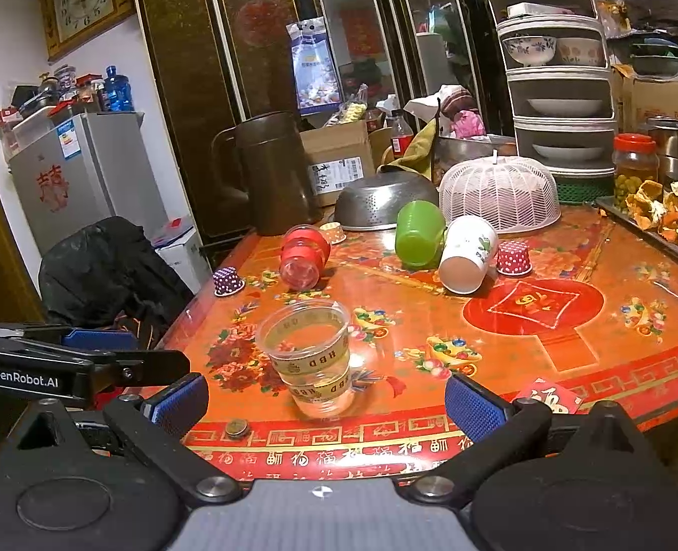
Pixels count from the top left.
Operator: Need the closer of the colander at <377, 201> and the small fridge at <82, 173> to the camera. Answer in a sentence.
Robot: The colander is closer.
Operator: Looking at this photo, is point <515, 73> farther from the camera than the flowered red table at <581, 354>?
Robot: yes
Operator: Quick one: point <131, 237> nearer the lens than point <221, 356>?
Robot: no
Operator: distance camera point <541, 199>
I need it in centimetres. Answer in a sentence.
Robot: It's about 52.6 cm away.
